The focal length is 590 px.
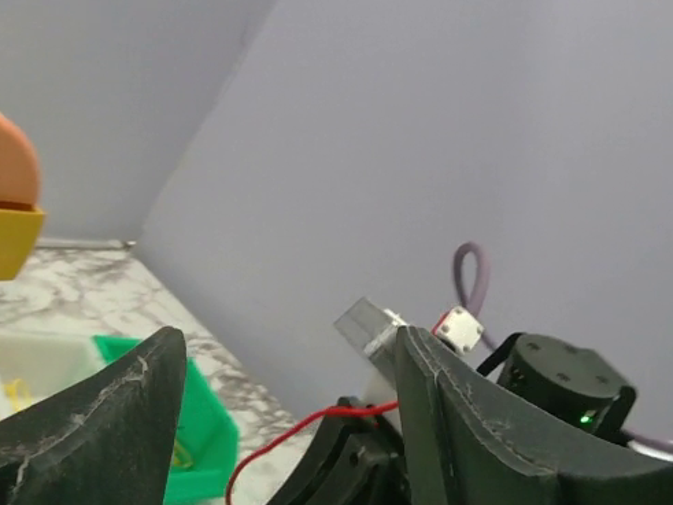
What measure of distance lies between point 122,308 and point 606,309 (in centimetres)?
64.8

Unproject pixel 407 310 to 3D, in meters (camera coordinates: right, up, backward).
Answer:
(0.100, -0.083, -0.842)

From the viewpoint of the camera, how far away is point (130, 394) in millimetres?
101

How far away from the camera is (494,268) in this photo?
795 mm

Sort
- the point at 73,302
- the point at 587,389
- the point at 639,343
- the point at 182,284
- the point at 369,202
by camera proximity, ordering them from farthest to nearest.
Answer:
1. the point at 182,284
2. the point at 369,202
3. the point at 73,302
4. the point at 639,343
5. the point at 587,389

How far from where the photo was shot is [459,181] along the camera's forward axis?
817 millimetres

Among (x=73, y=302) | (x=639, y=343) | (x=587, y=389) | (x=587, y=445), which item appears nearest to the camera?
(x=587, y=445)

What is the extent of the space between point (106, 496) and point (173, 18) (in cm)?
82.4

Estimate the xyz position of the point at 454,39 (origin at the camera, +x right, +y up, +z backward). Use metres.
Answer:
(0.161, 0.292, -0.822)

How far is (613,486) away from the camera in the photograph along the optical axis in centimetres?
4.4

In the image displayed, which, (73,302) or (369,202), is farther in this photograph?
(369,202)

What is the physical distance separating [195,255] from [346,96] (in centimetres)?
36.6

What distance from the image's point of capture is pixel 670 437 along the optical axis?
70.2cm

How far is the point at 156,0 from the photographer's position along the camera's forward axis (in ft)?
2.521

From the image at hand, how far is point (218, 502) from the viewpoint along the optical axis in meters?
0.627

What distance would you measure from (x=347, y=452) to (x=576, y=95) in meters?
0.626

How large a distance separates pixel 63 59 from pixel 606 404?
2.305ft

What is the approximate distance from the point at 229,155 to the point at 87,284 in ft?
1.010

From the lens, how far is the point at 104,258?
0.931 m

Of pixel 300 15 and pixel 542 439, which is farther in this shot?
pixel 300 15

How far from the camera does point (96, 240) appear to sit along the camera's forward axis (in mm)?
967

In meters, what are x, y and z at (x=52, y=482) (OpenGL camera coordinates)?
(-0.035, -0.028, -0.071)

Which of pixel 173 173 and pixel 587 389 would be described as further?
pixel 173 173
